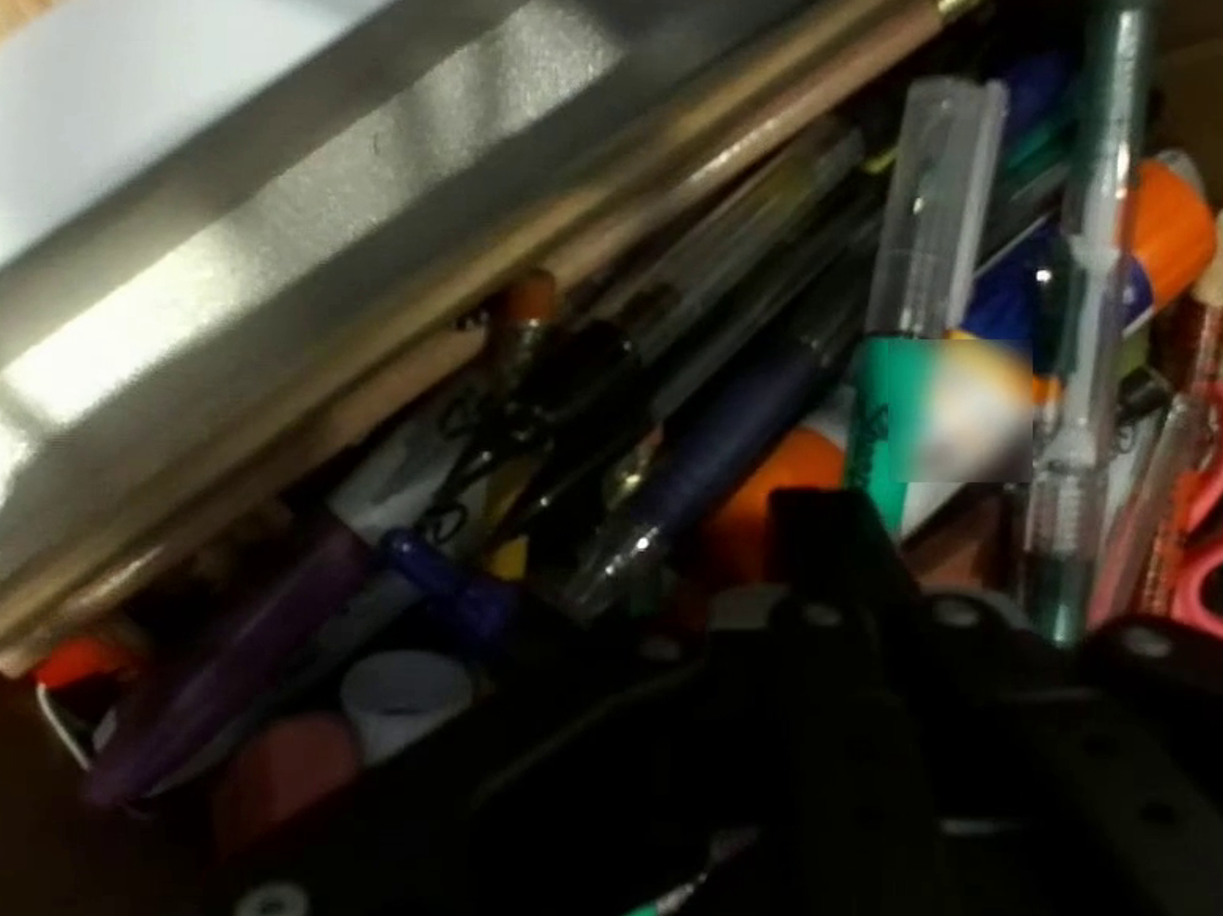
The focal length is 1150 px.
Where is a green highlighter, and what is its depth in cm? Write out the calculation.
Pixel: (951, 134)
Edge pixels: (871, 293), (963, 312)
Span in pixels = sqrt((963 - 871)^2 + (312 - 293)^2) = 94 px
Actual span: about 1.5 cm
Distance from the camera = focal length * actual span / span in pixels = 1150 * 1.5 / 94 = 18.4 cm
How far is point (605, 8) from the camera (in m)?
0.235
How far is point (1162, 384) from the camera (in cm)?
20.6
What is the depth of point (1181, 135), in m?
0.209
